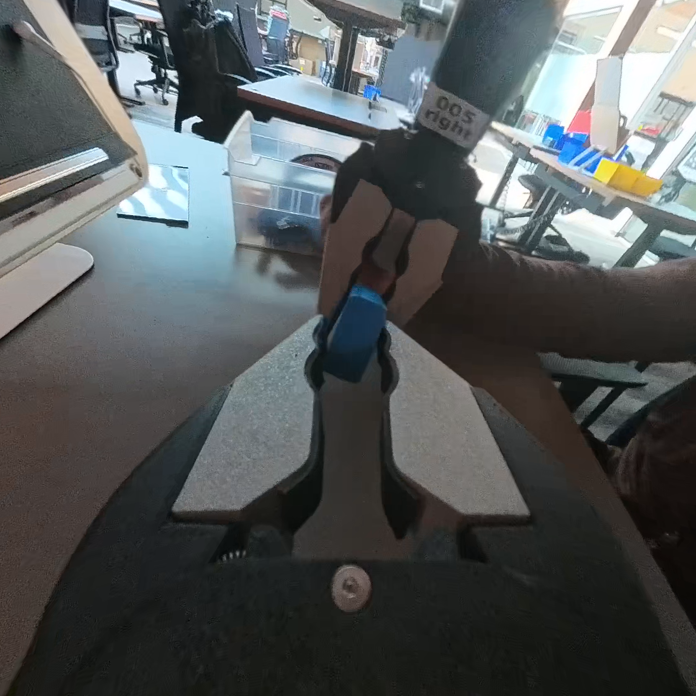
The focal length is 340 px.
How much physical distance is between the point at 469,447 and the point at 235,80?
208.4 centimetres

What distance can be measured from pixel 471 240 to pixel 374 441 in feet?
0.483

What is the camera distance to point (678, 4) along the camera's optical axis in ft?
11.796

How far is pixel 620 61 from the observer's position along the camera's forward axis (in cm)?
188.9

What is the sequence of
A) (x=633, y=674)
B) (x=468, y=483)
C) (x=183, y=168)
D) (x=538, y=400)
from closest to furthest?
(x=633, y=674) < (x=468, y=483) < (x=538, y=400) < (x=183, y=168)

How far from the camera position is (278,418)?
8.5cm

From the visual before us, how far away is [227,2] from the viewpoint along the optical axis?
4.833 metres

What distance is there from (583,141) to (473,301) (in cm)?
292.3

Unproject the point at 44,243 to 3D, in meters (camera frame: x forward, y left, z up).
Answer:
(0.186, 0.163, 0.056)

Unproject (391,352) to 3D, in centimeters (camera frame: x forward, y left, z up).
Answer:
(11.0, -1.5, -0.1)

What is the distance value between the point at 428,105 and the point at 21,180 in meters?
0.236

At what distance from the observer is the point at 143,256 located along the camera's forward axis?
13.58 inches

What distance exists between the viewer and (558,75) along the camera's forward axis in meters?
4.748

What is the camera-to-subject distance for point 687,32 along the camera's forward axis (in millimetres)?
3485

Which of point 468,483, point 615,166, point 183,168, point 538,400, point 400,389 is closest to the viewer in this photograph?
point 468,483

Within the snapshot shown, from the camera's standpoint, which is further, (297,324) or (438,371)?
(297,324)

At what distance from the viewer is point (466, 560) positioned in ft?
0.203

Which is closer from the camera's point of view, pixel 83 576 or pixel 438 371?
pixel 83 576

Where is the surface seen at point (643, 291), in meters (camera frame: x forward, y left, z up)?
(0.355, -0.317, 0.060)

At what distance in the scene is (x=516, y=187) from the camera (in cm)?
391.5

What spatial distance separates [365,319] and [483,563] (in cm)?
7.8

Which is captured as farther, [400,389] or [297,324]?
[297,324]

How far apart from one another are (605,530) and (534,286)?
1.118 feet
